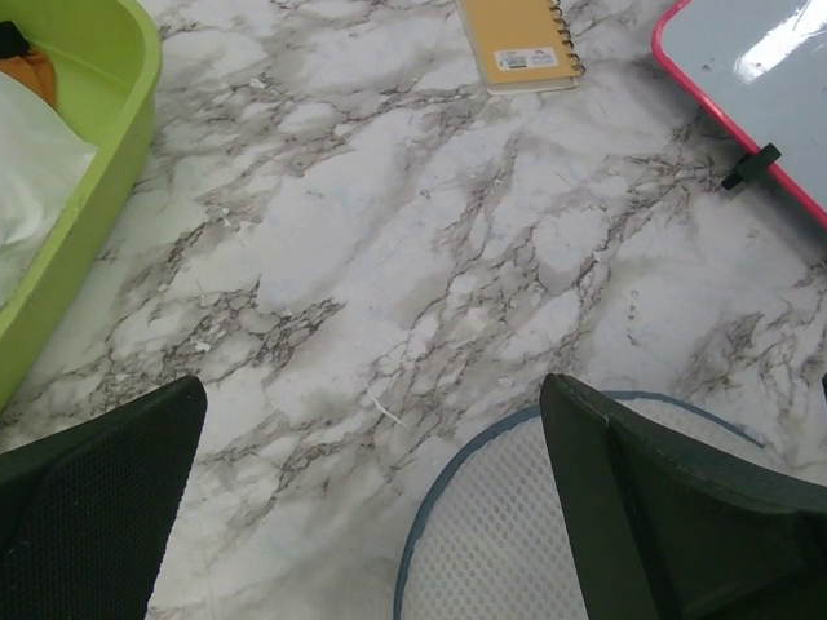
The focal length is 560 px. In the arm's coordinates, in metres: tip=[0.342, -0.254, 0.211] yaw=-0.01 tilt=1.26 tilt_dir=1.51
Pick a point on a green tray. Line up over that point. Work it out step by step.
Green tray: pixel (94, 35)
Going straight down, the gripper lands at: (331, 470)
Gap right in the image ≈ -0.165 m
Gap up in the image ≈ 0.261 m
Image right, in the arm's axes = (cos(yaw), sin(yaw)) = (cos(-0.01), sin(-0.01)) = (1.000, -0.010)
Image up, in the arm's axes = (-sin(yaw), cos(yaw)) = (0.010, 1.000)
Move = gap right × image right + gap up × image up = -0.165 × (1.000, -0.010) + 0.261 × (0.010, 1.000) = (-0.162, 0.263) m
Target = tip + move = (0.342, -0.254) + (-0.162, 0.263) = (0.180, 0.009) m
Distance to move = √((-0.162)² + 0.263²) = 0.309 m
Lined up before the move (within 0.02 m)? 0.309 ≥ 0.02, so no
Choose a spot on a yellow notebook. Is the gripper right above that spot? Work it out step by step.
Yellow notebook: pixel (517, 31)
Going straight down, the gripper lands at: (331, 470)
Gap right in the image ≈ 0.138 m
Gap up in the image ≈ 0.348 m
Image right, in the arm's axes = (cos(yaw), sin(yaw)) = (cos(-0.01), sin(-0.01)) = (1.000, -0.010)
Image up, in the arm's axes = (-sin(yaw), cos(yaw)) = (0.010, 1.000)
Move = gap right × image right + gap up × image up = 0.138 × (1.000, -0.010) + 0.348 × (0.010, 1.000) = (0.141, 0.347) m
Target = tip + move = (0.342, -0.254) + (0.141, 0.347) = (0.483, 0.093) m
Distance to move = √(0.141² + 0.347²) = 0.375 m
Lined up (within 0.02 m)? 0.375 ≥ 0.02, so no
